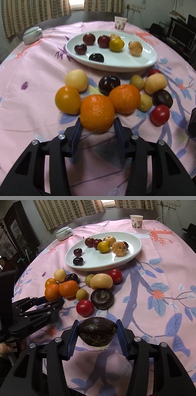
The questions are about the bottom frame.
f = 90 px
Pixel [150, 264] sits 20 cm from the camera.
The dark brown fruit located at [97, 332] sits 10 cm from the camera.
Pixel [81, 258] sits 25 cm from the camera.
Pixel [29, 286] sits 32 cm from the camera.
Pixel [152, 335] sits 12 cm from the camera.
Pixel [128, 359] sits 6 cm from the camera.
